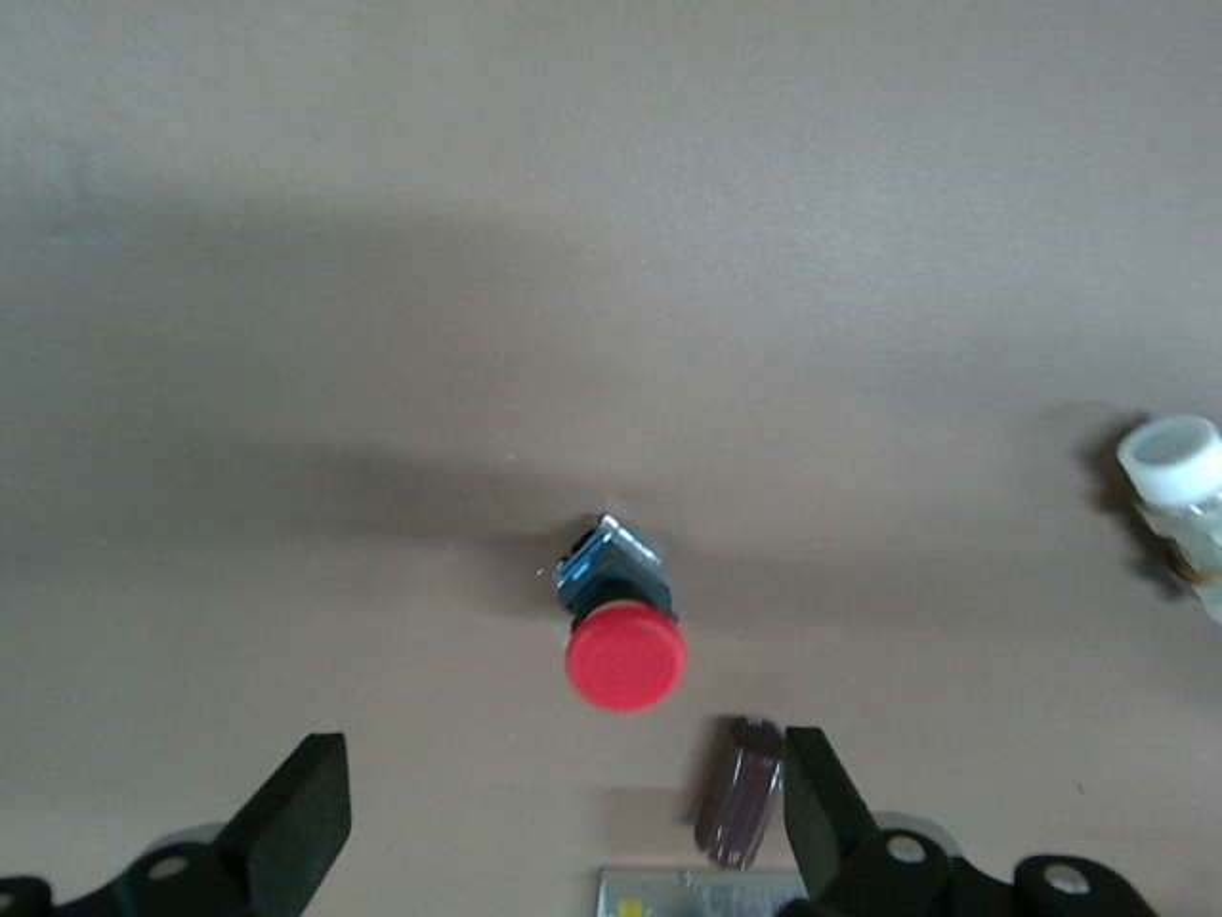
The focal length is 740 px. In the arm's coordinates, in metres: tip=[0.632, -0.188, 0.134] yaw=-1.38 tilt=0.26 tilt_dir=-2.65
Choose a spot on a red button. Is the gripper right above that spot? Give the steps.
Red button: pixel (625, 658)
Spot straight below the gripper: (563, 512)
Gap right in the picture ≈ 0.018 m
Gap up in the picture ≈ -0.019 m
Picture right, in the arm's axes = (cos(yaw), sin(yaw)) = (cos(-1.38), sin(-1.38)) = (0.190, -0.982)
Picture up, in the arm's axes = (-sin(yaw), cos(yaw)) = (0.982, 0.190)
Move = gap right · picture right + gap up · picture up = 0.018 · (0.190, -0.982) + (-0.019) · (0.982, 0.190) = (-0.015, -0.021) m
New position = tip + move = (0.632, -0.188) + (-0.015, -0.021) = (0.617, -0.209) m
Length of the move = √((-0.015)² + (-0.021)²) = 0.026 m
Lined up (within 0.02 m)? 0.026 ≥ 0.02, so no
